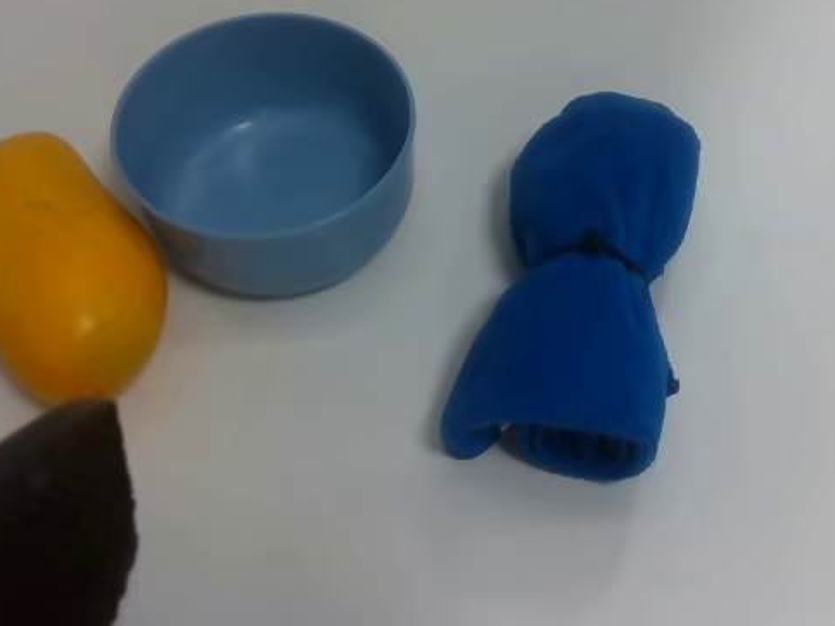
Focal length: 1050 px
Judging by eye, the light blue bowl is 457 mm from the camera.
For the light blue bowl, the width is 109 mm.
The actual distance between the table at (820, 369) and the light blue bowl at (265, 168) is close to 247 mm.
